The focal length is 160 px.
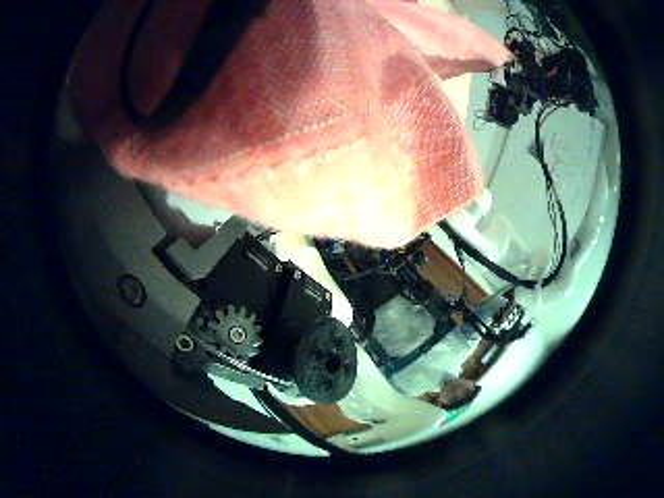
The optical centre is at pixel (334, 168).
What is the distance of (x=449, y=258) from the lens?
1.172 meters

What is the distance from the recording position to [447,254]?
1.207m

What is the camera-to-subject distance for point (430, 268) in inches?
47.34

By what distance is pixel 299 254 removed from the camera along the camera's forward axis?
268 mm

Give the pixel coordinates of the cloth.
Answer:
(291, 115)

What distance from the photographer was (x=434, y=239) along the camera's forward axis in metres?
1.365

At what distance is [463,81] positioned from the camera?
1.464ft
